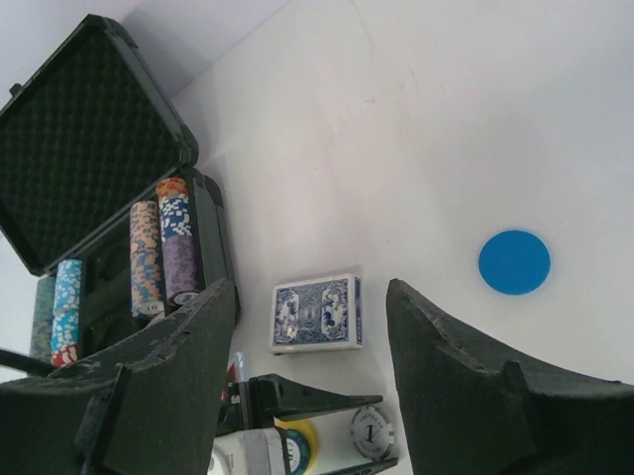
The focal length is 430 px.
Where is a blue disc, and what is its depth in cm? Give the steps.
Position in the image: (513, 262)
Edge pixels: (514, 230), (514, 294)
Span in pixels = 294 − 230 = 64 px
Real span ≈ 5.0 cm
Distance = focal length × real span ÷ span in pixels = 430 × 5.0 ÷ 64 = 33.6 cm
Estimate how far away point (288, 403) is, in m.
0.267
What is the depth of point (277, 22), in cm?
61.5
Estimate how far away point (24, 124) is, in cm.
58.3
